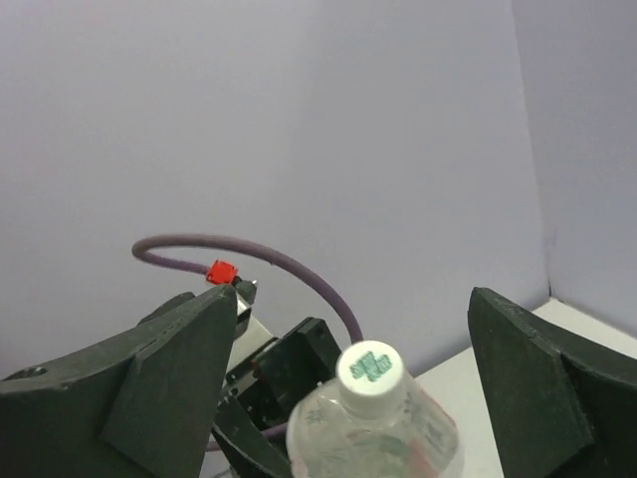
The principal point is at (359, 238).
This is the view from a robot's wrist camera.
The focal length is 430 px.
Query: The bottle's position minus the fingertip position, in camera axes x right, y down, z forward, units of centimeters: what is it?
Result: (0.8, 6.9, 4.6)
